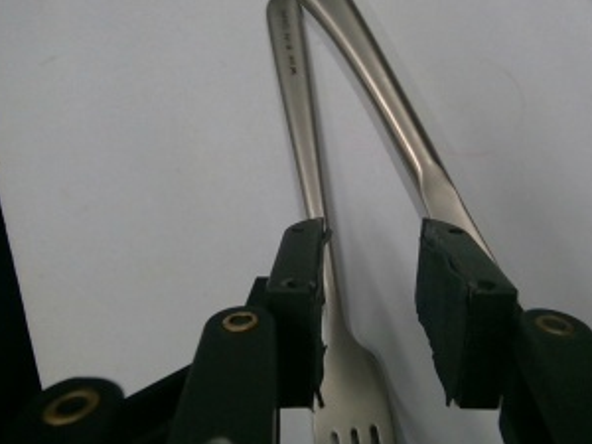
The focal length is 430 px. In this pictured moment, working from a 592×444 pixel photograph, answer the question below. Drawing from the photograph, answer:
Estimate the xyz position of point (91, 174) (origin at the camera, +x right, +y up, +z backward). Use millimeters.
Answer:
(-73, 17, -161)

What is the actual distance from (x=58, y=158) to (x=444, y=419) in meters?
0.159

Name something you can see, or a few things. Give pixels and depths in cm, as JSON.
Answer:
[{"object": "fork", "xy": [346, 377], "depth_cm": 12.9}]

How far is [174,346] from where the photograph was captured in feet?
0.459

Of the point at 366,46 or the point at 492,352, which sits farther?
the point at 366,46

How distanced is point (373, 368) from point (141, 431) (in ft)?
0.264

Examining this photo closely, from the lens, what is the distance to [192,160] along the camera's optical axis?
15.6cm

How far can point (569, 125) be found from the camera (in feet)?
0.456

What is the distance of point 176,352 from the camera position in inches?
5.48

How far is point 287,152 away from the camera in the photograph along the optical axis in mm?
151

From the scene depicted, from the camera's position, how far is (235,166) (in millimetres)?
153

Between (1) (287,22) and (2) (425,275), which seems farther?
(1) (287,22)

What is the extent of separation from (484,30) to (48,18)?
0.174 metres

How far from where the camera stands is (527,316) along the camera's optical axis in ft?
0.221

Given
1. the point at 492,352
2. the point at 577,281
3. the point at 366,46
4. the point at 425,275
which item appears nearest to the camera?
the point at 492,352

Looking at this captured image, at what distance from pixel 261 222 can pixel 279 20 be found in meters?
0.079

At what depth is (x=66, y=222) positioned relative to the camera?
6.19 inches

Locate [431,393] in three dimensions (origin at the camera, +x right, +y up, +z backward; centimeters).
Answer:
(4.0, -5.1, -12.4)
